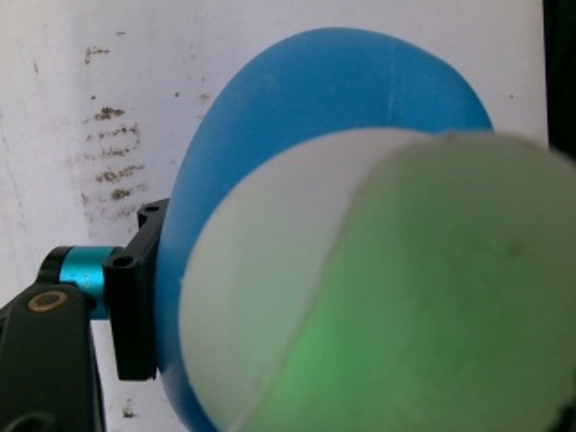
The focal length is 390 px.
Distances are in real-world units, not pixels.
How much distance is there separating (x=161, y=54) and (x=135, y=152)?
5.5 cm

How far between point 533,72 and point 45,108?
26.9cm

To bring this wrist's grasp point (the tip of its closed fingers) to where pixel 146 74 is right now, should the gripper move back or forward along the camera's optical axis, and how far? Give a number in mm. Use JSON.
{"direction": "forward", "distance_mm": 96}

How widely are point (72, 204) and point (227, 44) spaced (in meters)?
0.126

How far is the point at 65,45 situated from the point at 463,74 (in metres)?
0.218

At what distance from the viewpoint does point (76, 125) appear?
0.210 meters

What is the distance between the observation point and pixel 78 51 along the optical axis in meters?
0.206

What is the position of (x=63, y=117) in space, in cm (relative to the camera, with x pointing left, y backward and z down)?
(12.6, -20.9, -5.5)

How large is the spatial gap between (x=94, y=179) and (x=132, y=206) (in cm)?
2.6

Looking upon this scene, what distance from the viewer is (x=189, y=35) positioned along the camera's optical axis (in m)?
0.208

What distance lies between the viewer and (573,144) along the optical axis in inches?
12.72

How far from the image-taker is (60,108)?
0.208 meters

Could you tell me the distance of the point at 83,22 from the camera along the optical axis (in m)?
0.204

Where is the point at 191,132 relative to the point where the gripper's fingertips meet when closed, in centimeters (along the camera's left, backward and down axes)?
(5.6, -10.0, -5.3)

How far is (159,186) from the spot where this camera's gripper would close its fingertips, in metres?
0.130

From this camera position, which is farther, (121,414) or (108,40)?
(121,414)

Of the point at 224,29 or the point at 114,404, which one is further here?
the point at 114,404

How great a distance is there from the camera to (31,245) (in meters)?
0.216

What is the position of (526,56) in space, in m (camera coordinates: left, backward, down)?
(-0.127, -0.218, -0.086)

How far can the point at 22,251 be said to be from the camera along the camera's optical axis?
216mm

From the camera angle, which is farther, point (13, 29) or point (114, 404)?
point (114, 404)

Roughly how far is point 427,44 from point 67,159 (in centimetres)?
20.9

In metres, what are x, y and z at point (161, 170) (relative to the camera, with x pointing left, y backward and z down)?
(0.072, -0.215, -0.026)

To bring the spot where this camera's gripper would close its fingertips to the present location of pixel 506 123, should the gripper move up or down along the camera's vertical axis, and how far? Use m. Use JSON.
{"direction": "up", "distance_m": 0.057}

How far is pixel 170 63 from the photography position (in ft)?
0.686
